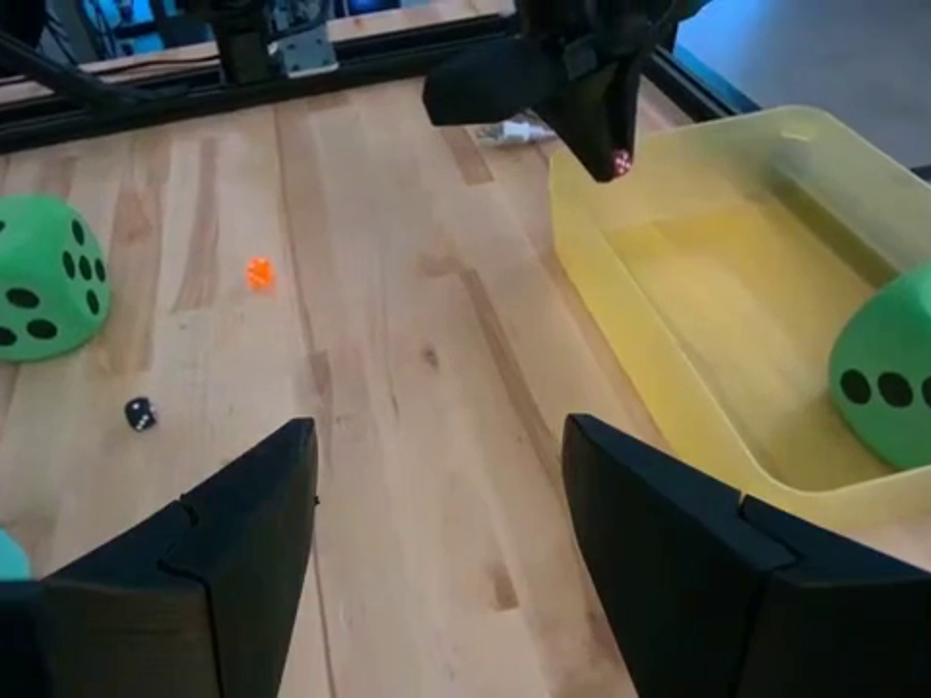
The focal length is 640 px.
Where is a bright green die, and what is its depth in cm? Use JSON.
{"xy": [16, 274], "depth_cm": 36.0}
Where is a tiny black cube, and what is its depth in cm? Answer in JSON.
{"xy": [140, 415], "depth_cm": 35.9}
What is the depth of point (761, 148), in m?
0.426
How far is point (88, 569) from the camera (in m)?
0.060
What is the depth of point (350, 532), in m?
0.310
